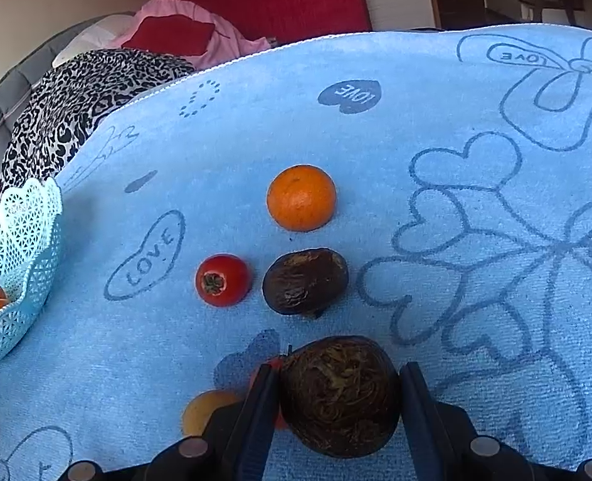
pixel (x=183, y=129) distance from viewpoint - 42 cm
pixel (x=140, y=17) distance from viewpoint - 195 cm
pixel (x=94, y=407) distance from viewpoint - 17 cm
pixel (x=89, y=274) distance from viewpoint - 27 cm
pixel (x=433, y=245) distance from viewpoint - 19 cm
